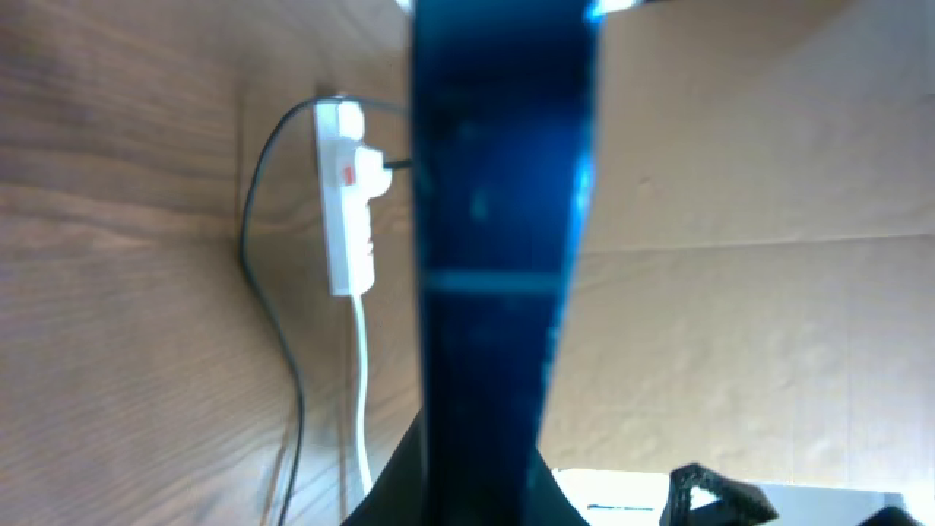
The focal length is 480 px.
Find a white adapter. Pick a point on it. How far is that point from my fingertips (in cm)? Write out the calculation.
Where the fingertips would meet: at (466, 432), depth: about 9.5 cm
White adapter: at (355, 177), depth: about 46.1 cm
Ahead = object depth - fingertip depth = 46.1 - 9.5 = 36.6 cm
Right of the fingertips: about -11.1 cm
Down from the fingertips: about -11.8 cm
Total distance = sqrt(ahead^2 + right^2 + down^2) = sqrt(36.6^2 + (-11.1)^2 + (-11.8)^2) = 40.0 cm
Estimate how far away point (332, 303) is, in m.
0.503
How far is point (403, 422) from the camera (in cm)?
68.2
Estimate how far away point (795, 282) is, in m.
0.757
